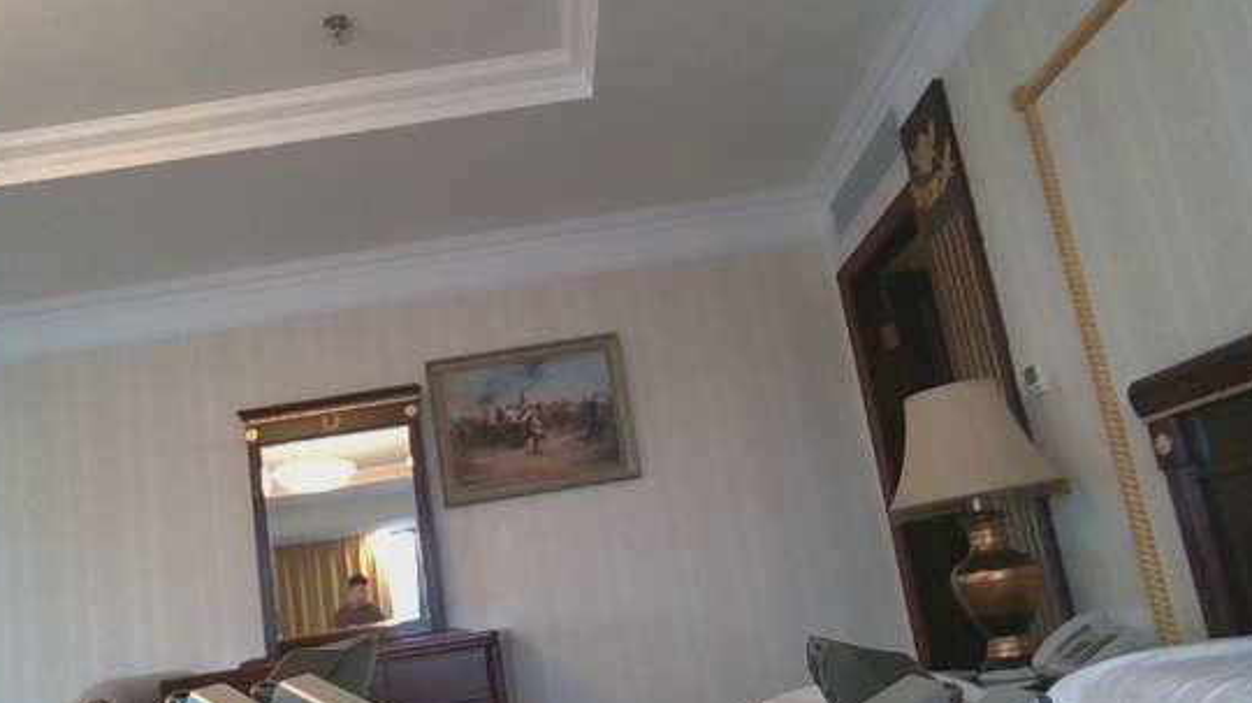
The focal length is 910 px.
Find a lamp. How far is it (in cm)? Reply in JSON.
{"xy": [970, 455], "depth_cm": 212.5}
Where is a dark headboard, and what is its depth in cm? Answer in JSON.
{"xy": [1223, 414], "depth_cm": 160.3}
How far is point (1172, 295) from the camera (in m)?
1.746
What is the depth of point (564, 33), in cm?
261.1
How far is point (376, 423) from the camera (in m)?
3.461
